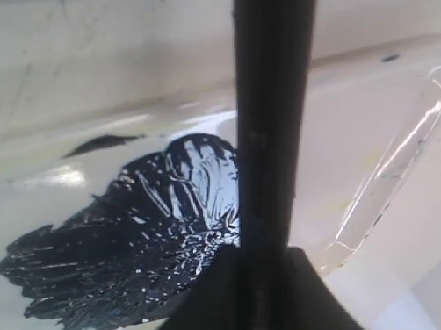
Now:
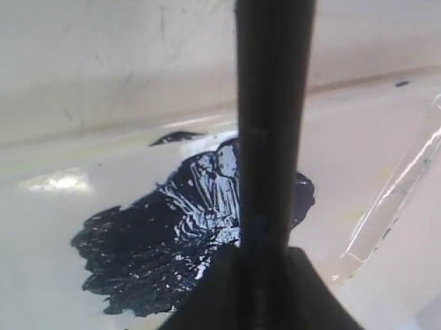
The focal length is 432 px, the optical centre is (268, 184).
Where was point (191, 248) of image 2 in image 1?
[152, 260]
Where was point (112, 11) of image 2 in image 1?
out of view
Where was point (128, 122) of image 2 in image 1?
[39, 127]
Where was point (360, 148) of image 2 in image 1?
[344, 134]
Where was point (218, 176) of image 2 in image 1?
[172, 180]
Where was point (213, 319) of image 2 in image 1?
on the gripper
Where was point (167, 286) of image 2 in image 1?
[131, 300]
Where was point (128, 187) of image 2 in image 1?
[57, 202]
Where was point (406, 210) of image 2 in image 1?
[398, 194]
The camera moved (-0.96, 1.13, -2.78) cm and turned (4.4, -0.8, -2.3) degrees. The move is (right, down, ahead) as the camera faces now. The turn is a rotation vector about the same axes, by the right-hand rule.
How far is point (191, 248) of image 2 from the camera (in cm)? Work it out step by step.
In image 1: (152, 260)
Lens distortion: small
Without the rotation = (152, 260) rotated by (-4.4, 0.8, 2.3) degrees = (153, 290)
Parallax in y = 290 - 248 = 42 px
Pixels from centre = 290 - 184 = 106 px
Depth = (focal length · move down - pixels from centre · move ahead) / parallax = (432 · 1.13 - 106 · (-2.78)) / 42 = (488.16 - (-294.68)) / 42 = 782.84 / 42 = 18.6 cm
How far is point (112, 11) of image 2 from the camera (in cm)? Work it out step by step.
In image 1: out of view, so can't triangulate
Depth ≈ 10.8 cm
